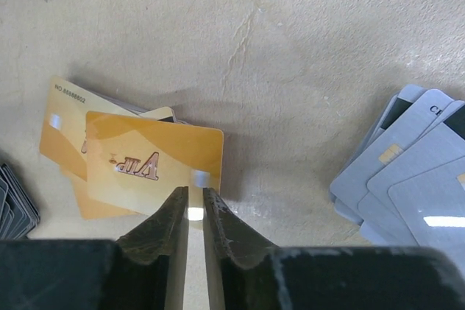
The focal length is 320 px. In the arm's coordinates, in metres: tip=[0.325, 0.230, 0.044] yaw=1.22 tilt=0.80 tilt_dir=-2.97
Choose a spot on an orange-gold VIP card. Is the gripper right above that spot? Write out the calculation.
Orange-gold VIP card: at (150, 155)
Where the gripper would land: (223, 180)
Offset right in the picture ≈ -0.031 m
Offset up in the picture ≈ 0.015 m
Picture right, in the arm's axes = (cos(yaw), sin(yaw)) = (cos(1.22), sin(1.22)) = (0.344, 0.939)
Picture up, in the arm's axes = (-sin(yaw), cos(yaw)) = (-0.939, 0.344)
Move = offset right × picture right + offset up × picture up = -0.031 × (0.344, 0.939) + 0.015 × (-0.939, 0.344) = (-0.025, -0.024) m
Target = tip + move = (0.325, 0.230) + (-0.025, -0.024) = (0.300, 0.206) m
Distance to move = √((-0.025)² + (-0.024)²) = 0.035 m
Lined up (within 0.02 m)? 0.035 ≥ 0.02, so no
